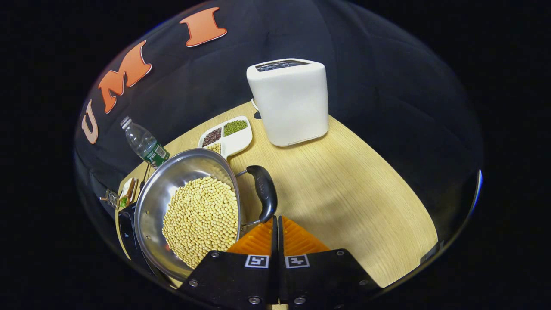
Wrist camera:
The distance from the wooden table seen at 345,189 to the pot seen at 172,185 is 0.34 m.
Along the camera's viewing axis, the wooden table seen at 345,189 is 0.18 m out.
The photo places pixel 193,228 at a depth of 0.18 m.
The range from the camera to the pot seen at 172,185 is 0.24 m.
Straight-line distance, pixel 369,188 to pixel 324,161: 0.09 m.
From the lens, pixel 324,161 is about 0.22 m away.
As far as I can tell, pixel 347,223 is 0.15 m from the camera.
